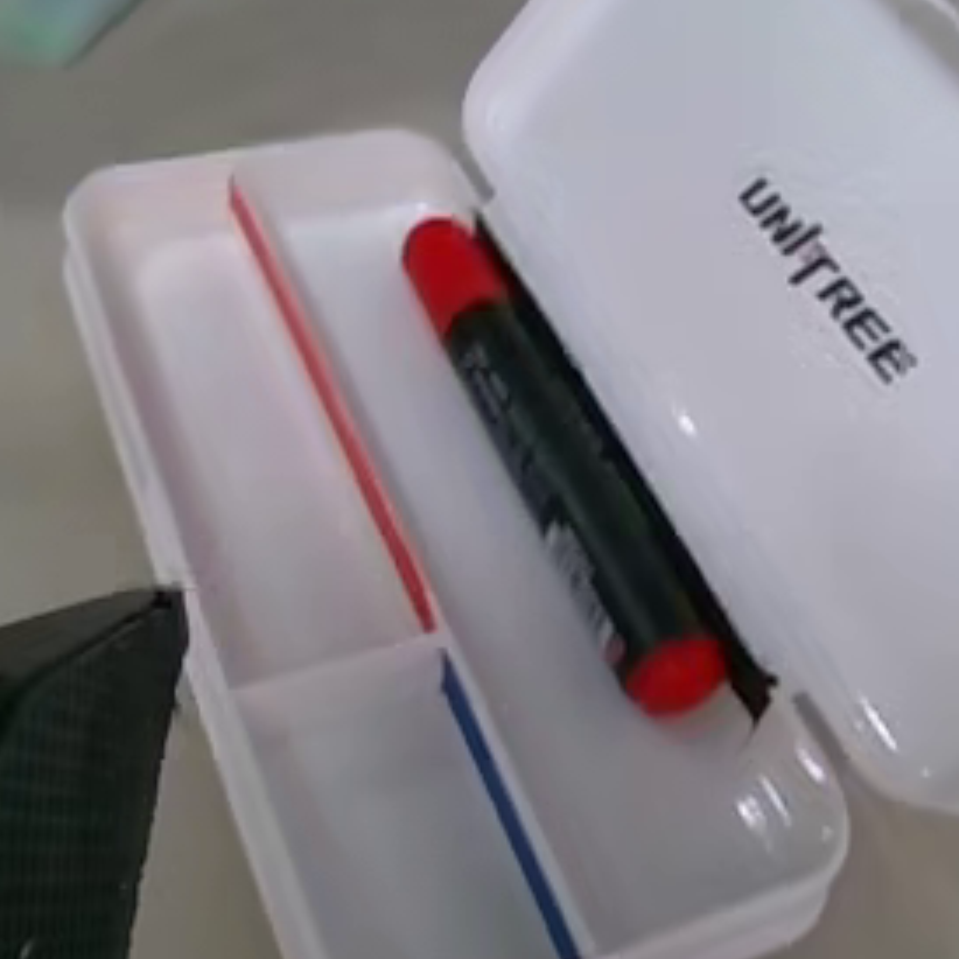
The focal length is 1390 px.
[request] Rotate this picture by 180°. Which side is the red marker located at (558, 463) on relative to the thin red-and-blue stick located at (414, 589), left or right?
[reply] left
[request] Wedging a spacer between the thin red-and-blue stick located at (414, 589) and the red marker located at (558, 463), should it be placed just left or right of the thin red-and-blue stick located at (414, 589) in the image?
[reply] right
